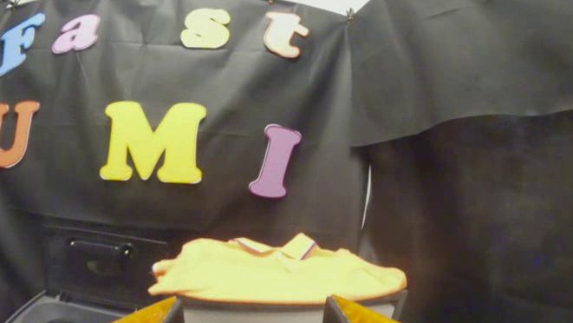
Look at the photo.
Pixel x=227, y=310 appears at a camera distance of 0.326 m.
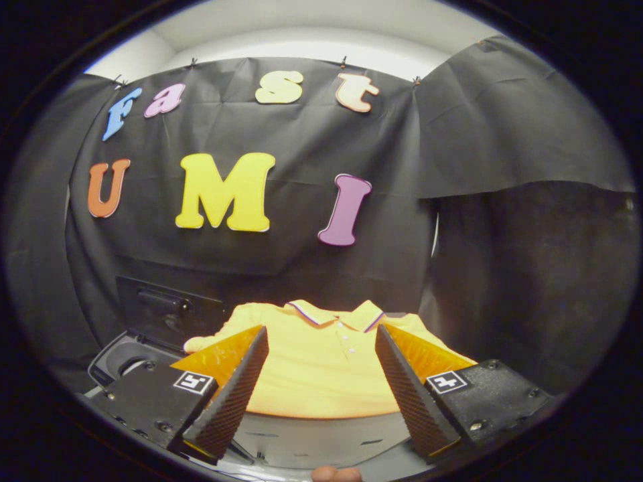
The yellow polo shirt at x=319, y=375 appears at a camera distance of 0.210 m.
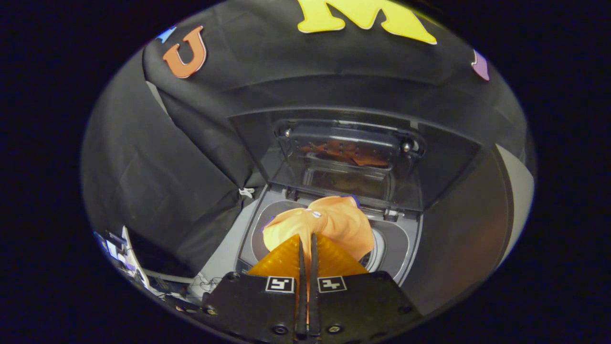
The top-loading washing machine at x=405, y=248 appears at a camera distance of 0.219 m.
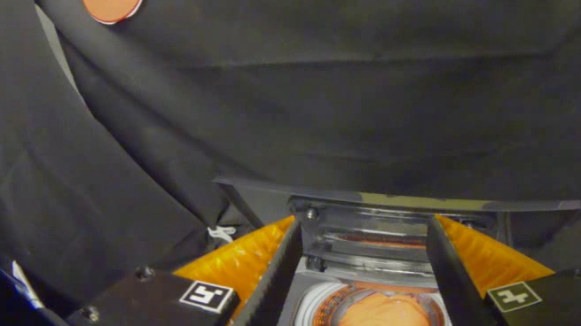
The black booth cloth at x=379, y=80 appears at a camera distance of 0.461 m.
